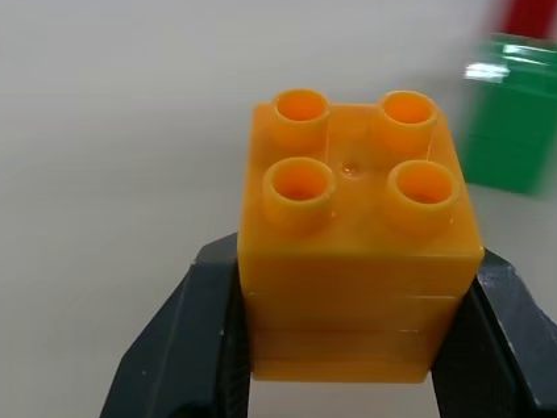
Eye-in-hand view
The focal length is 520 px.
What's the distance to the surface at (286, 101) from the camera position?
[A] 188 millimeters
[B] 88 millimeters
B

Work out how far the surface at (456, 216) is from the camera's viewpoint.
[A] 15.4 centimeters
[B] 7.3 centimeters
B

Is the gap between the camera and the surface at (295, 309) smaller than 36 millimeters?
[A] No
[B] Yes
A

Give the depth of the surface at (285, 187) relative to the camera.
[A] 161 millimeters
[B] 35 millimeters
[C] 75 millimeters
C

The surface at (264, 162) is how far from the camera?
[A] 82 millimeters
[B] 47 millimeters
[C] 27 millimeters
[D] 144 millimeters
A

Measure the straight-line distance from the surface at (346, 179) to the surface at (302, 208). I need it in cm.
1.4 centimeters

